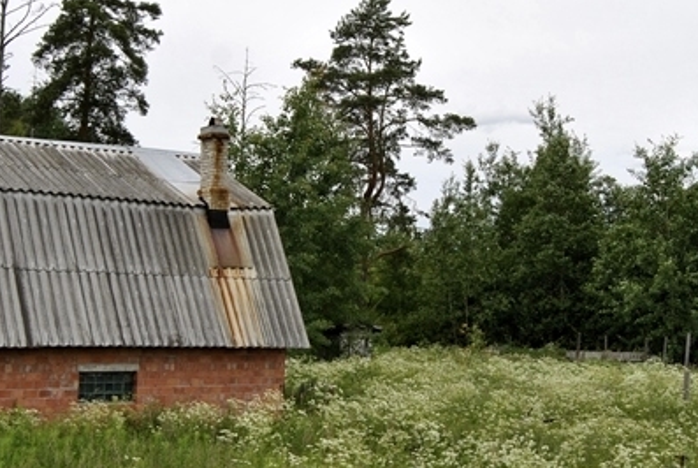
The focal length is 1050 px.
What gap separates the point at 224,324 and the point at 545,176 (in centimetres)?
2739

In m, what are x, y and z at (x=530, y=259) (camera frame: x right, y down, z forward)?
(7.37, 1.05, 42.45)

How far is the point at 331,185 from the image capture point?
109 feet

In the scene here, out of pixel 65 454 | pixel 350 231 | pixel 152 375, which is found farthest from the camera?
pixel 350 231

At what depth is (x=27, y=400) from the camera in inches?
645

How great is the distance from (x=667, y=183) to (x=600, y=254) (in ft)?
12.7

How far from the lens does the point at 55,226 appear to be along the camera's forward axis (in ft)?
58.7

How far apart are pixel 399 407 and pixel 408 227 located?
30.6 meters

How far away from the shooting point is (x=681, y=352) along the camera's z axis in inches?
1386

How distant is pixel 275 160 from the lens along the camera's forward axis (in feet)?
107

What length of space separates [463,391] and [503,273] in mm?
24172

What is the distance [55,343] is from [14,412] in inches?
49.1

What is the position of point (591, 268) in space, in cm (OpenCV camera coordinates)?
(955, 136, 4105)

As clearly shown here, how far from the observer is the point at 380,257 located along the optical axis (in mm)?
46322

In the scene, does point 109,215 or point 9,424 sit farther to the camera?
point 109,215

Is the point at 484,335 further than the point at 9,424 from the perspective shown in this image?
Yes

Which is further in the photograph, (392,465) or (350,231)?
(350,231)

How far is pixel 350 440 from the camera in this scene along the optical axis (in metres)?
13.3

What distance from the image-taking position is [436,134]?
44.7 m

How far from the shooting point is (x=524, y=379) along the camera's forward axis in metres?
23.3

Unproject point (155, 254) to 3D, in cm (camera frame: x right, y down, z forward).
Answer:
(-341, 37, 1850)

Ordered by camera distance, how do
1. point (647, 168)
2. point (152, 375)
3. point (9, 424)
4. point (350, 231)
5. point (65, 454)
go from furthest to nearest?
point (647, 168)
point (350, 231)
point (152, 375)
point (9, 424)
point (65, 454)

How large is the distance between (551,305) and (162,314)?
2717cm
